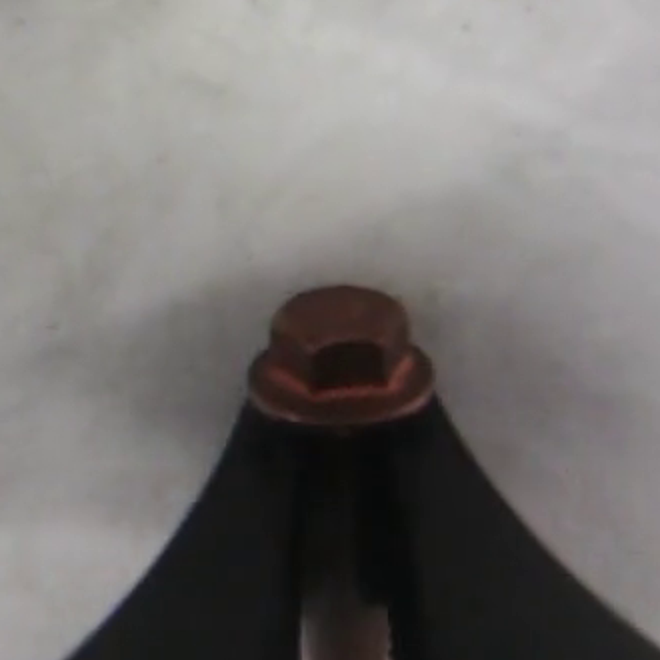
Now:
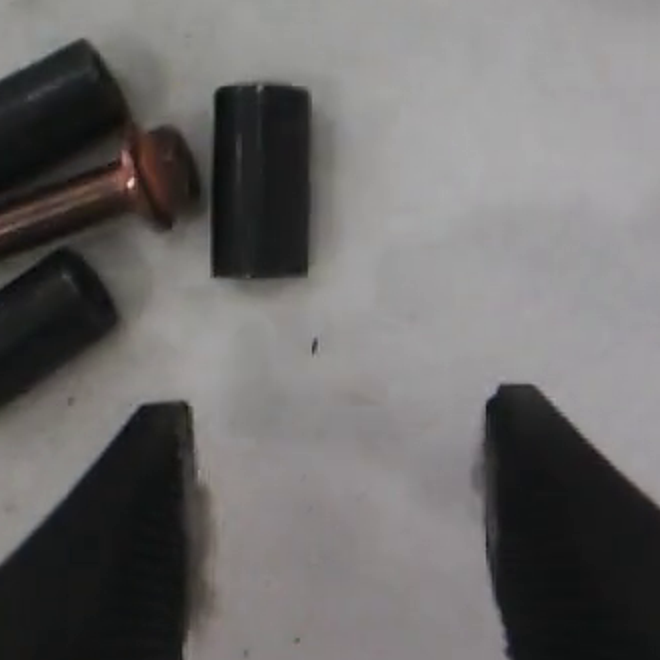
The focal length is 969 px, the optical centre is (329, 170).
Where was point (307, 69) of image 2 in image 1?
out of view
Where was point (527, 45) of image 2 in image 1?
out of view
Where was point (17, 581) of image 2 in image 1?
on the gripper
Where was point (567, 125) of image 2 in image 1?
out of view
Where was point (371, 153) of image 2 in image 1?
out of view
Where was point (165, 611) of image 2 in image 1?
on the gripper
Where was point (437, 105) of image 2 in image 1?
out of view
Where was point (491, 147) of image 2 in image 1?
out of view
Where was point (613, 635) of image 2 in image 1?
on the gripper
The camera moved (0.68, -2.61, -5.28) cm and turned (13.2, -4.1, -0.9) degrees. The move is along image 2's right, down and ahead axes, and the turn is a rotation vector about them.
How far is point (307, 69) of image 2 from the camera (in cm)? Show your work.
In image 1: out of view, so can't triangulate
Depth ≈ 16.5 cm
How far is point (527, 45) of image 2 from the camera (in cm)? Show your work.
In image 1: out of view, so can't triangulate
Depth ≈ 16.5 cm
